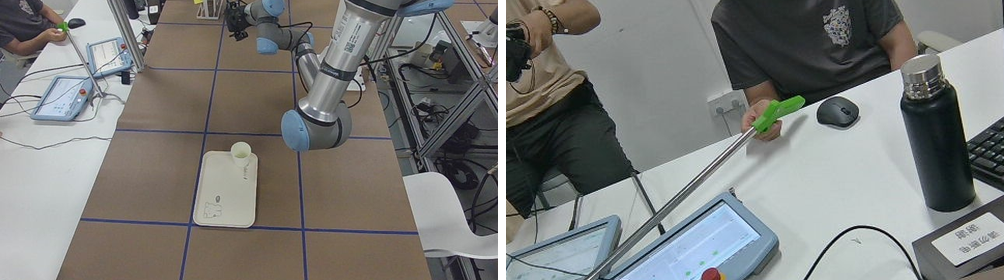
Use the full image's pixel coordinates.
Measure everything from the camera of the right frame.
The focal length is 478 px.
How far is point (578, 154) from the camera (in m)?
1.47
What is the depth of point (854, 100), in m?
1.03
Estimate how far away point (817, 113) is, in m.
1.02
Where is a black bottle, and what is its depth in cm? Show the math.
Position in the image: (935, 138)
Endpoints: (916, 55), (957, 210)
Apparent span = √((957 − 916)² + (210 − 55)²) = 160 px
Actual span ≈ 22.8 cm
Depth = focal length × actual span / apparent span = 478 × 22.8 / 160 = 68.1 cm
